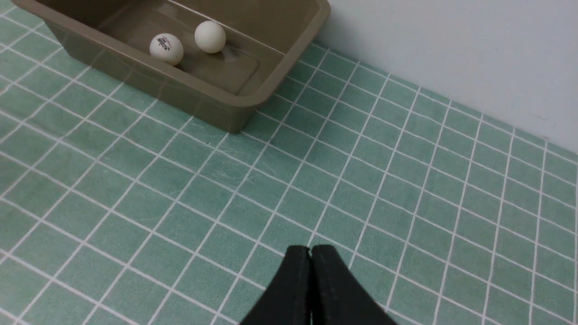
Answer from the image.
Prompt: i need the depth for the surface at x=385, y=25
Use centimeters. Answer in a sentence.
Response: In camera coordinates, the surface at x=385, y=25 has a depth of 55.2 cm.

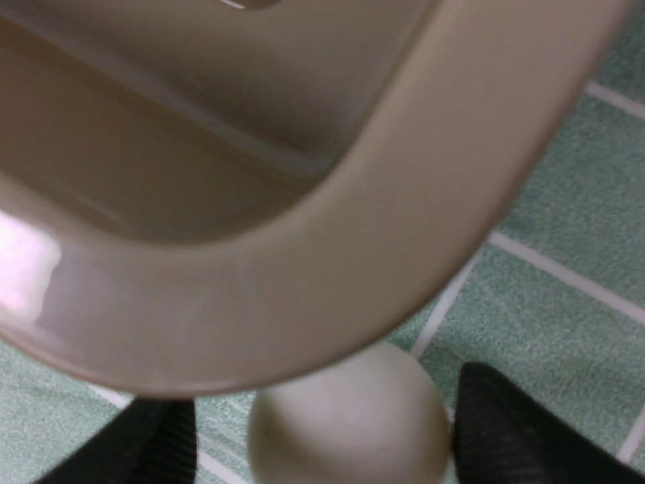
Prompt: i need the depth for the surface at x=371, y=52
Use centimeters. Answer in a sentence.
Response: In camera coordinates, the surface at x=371, y=52 has a depth of 14.7 cm.

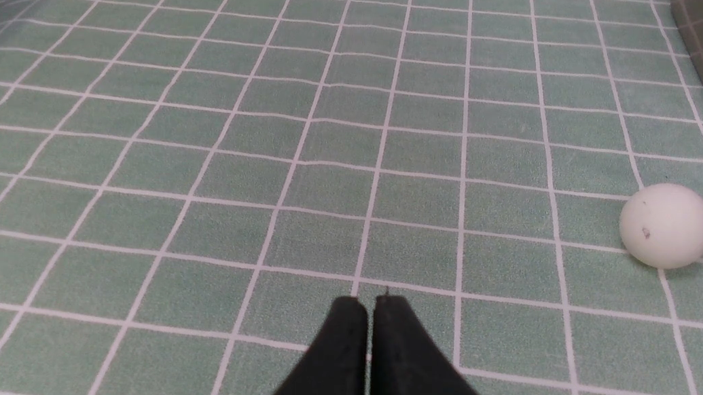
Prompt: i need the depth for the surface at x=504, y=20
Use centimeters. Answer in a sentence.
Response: In camera coordinates, the surface at x=504, y=20 has a depth of 46.1 cm.

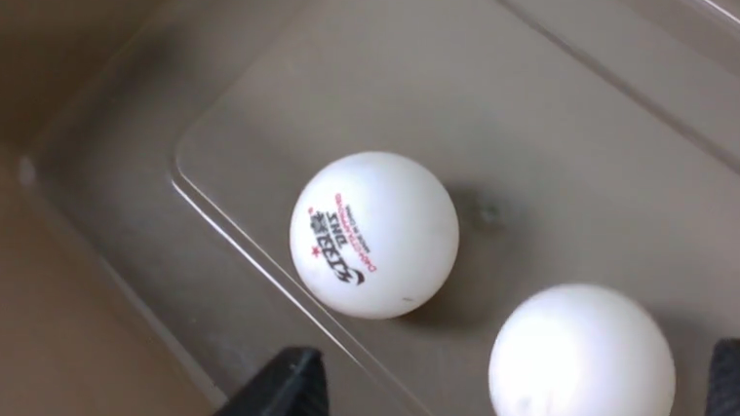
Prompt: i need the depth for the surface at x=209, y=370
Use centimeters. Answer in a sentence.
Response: In camera coordinates, the surface at x=209, y=370 has a depth of 23.7 cm.

